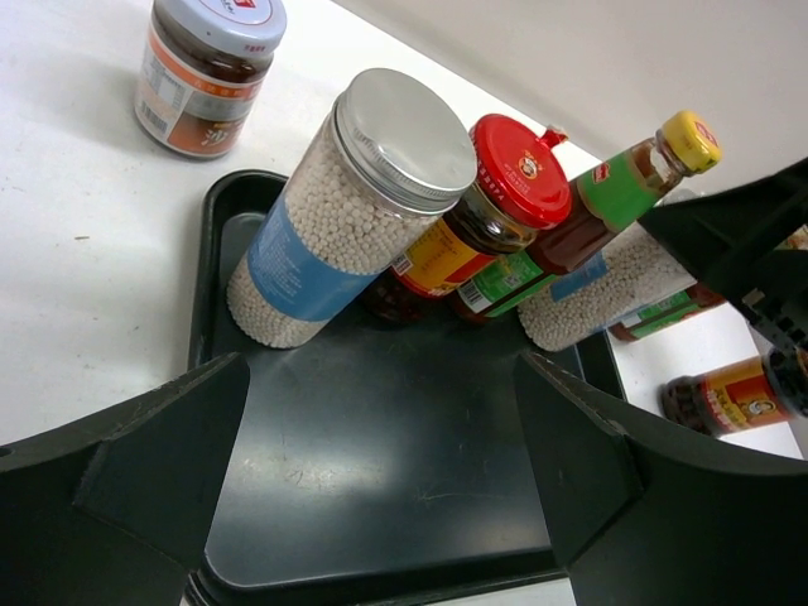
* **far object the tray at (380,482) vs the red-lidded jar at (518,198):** The tray.
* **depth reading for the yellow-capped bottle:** 27.0 centimeters.
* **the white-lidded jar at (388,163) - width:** 5.3 centimeters.
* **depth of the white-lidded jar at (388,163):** 16.3 centimeters.
